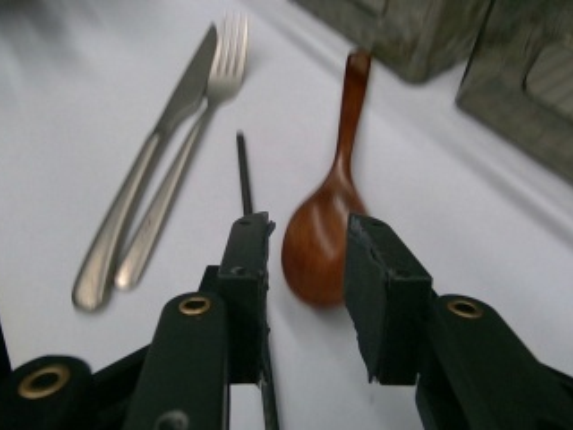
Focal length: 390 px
Checking the point at 527,292 against the point at 70,36, the farther from the camera turns out to be the point at 70,36.
Given the point at 523,283 and the point at 156,128, the farther one from the lens is the point at 156,128.
The point at 496,97 lies at a distance from the point at 70,36 of about 31.6 cm.
The straight-line distance between the point at 523,283 and the point at 156,128 is 21.0 cm.
